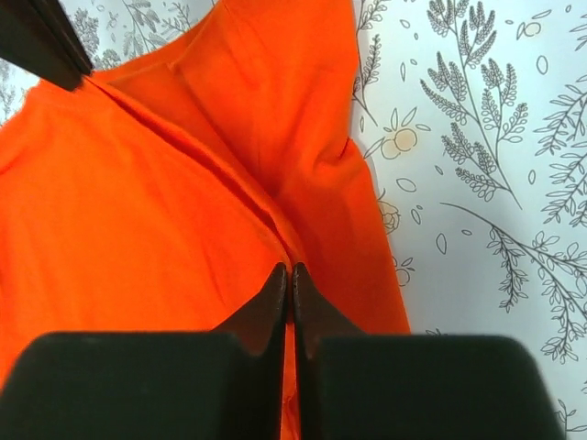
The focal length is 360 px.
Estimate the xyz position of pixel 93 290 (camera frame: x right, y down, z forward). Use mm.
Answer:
(-132, 43, 235)

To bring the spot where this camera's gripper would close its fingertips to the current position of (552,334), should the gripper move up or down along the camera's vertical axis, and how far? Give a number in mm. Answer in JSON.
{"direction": "down", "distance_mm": 24}

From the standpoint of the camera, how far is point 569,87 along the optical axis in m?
0.144

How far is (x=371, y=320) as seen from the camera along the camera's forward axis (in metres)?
0.163

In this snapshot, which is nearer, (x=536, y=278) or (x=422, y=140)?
(x=536, y=278)

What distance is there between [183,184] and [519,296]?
0.173 m

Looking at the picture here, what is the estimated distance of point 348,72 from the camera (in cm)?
16.8

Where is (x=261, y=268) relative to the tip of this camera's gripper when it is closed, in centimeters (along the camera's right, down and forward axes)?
(-1.4, 0.3, 2.9)

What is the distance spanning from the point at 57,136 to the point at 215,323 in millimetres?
183

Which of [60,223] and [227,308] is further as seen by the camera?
[60,223]

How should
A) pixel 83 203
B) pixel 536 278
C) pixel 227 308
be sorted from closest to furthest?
pixel 536 278 → pixel 227 308 → pixel 83 203

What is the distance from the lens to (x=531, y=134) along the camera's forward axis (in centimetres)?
14.8

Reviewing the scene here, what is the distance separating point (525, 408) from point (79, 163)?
281mm

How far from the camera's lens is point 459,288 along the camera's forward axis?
0.506 feet

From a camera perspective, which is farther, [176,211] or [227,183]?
[176,211]

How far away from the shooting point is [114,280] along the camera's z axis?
0.748ft

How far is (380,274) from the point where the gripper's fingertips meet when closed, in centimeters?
4.2

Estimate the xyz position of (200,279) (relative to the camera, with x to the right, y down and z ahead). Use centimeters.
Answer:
(-5.2, 3.1, 20.1)

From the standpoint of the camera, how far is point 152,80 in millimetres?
175

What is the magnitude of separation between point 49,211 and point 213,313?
0.515ft

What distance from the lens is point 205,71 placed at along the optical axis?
0.197m

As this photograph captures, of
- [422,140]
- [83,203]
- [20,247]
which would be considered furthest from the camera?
[20,247]

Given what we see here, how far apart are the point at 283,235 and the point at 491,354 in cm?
12.7

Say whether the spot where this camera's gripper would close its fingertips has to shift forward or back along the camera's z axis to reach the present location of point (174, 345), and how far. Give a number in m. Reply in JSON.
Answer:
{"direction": "back", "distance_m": 0.116}

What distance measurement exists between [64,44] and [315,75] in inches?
4.09

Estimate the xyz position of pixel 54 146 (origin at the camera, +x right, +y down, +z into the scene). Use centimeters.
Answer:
(-17.3, -5.6, 25.7)

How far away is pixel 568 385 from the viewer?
0.137m
